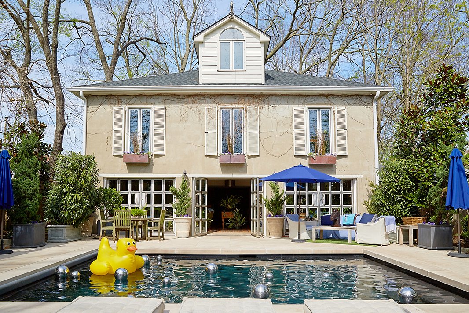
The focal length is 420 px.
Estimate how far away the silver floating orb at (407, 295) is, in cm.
500.8
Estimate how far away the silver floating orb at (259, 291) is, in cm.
505.5
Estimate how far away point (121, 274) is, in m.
6.391
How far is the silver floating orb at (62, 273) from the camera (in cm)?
639.5
